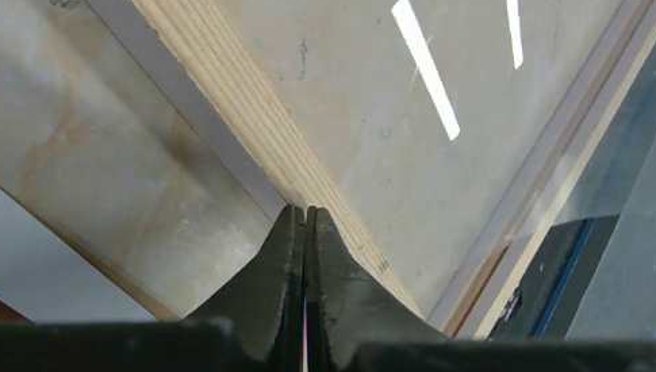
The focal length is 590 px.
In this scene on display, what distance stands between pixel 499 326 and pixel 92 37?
0.948ft

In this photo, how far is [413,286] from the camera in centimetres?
25.3

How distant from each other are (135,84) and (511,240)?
215 mm

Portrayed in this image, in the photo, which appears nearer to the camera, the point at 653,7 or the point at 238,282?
the point at 238,282

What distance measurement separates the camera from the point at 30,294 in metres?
0.119

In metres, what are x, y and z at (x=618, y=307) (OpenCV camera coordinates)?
(0.257, 0.107, 0.533)

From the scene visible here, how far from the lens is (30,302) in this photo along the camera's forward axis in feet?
0.394

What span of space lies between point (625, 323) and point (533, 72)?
404mm

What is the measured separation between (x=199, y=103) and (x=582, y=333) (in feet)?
1.362

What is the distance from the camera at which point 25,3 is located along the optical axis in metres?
0.105

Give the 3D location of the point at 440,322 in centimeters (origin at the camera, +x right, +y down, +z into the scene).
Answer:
(5.1, 6.2, 27.2)

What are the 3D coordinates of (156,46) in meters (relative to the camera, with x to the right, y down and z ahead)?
(-0.038, -0.031, 0.127)

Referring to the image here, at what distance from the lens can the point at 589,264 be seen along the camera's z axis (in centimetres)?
42.2

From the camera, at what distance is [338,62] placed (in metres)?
0.174

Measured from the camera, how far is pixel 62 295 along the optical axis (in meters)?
0.125

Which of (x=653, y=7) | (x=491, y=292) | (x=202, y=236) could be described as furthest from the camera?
(x=653, y=7)

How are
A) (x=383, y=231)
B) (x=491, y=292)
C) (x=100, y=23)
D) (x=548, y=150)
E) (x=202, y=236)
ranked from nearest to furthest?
(x=100, y=23) < (x=202, y=236) < (x=383, y=231) < (x=491, y=292) < (x=548, y=150)

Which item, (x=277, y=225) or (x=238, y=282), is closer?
(x=238, y=282)

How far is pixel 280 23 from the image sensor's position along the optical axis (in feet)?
0.501

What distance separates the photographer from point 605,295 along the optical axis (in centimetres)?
48.6

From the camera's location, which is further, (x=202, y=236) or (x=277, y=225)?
(x=202, y=236)

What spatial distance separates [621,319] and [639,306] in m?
0.053

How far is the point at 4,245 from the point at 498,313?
232 millimetres
